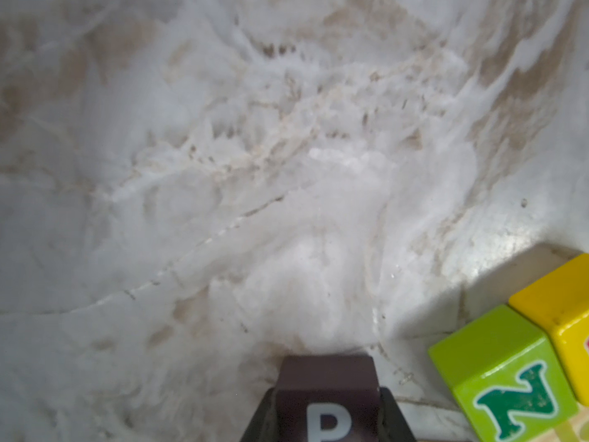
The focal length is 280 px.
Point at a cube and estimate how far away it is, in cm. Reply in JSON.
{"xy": [327, 387], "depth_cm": 8.0}
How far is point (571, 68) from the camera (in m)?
0.079
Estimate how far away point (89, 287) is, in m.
0.085
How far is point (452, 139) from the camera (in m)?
0.082
